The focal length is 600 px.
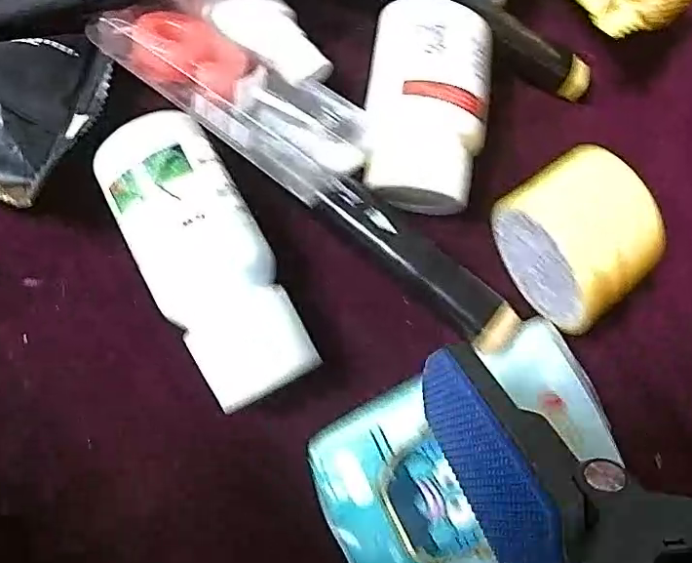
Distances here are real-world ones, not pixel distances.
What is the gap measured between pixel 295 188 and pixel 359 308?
0.129ft

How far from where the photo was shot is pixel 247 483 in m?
0.165

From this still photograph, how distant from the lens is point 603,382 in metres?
0.174

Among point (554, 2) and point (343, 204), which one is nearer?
point (343, 204)

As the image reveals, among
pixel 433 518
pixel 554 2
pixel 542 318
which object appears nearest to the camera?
pixel 433 518

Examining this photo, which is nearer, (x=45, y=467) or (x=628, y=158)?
(x=45, y=467)

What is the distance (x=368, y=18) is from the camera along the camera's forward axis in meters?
0.195

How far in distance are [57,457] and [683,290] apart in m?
0.205

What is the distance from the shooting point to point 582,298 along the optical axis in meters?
0.146

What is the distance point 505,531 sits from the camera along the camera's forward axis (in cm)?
8.7

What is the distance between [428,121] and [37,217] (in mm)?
126

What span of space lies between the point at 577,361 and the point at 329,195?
0.091 metres

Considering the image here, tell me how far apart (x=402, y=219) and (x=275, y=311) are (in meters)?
0.043

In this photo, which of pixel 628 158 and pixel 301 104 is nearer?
pixel 301 104

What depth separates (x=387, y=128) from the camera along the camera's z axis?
16.4 centimetres

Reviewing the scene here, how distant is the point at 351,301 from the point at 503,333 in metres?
0.045

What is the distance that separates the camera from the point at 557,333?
6.36 inches

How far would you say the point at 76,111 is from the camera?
0.161m

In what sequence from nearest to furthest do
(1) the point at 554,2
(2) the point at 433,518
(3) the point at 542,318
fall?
(2) the point at 433,518 < (3) the point at 542,318 < (1) the point at 554,2

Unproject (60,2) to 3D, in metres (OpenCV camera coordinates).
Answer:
(-0.088, -0.089, 0.162)

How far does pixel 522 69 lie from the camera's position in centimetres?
18.5

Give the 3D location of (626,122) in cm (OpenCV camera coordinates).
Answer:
(10.1, -5.0, 19.1)

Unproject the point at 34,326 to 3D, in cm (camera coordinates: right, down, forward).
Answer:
(-9.5, 1.6, 17.0)
